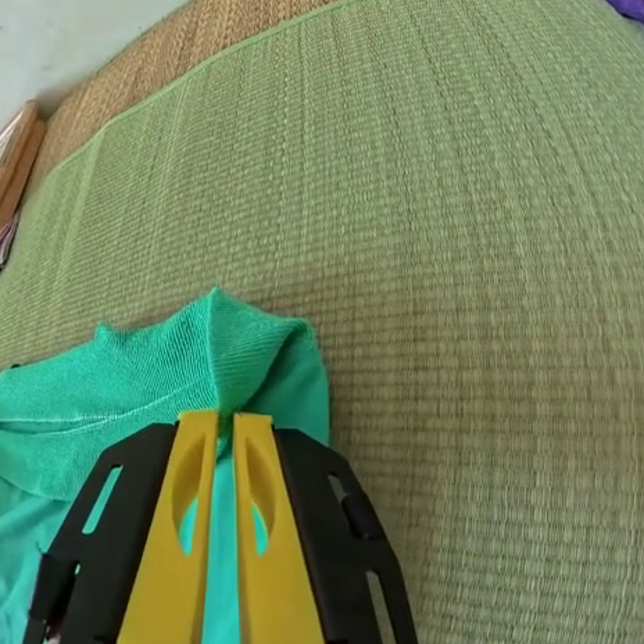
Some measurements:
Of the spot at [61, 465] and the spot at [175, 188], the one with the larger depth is the spot at [175, 188].
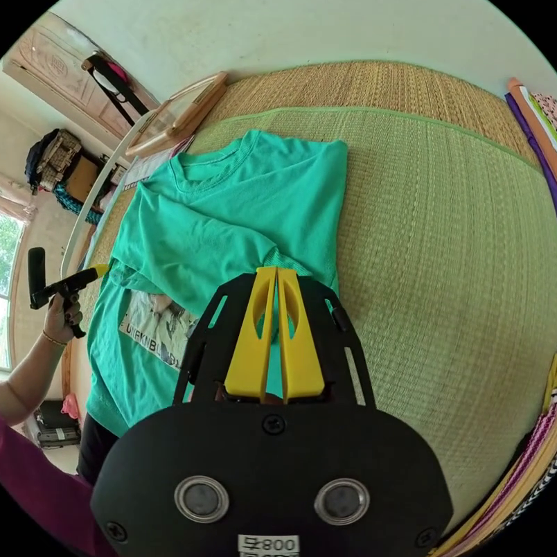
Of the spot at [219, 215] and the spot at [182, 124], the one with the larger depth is the spot at [182, 124].
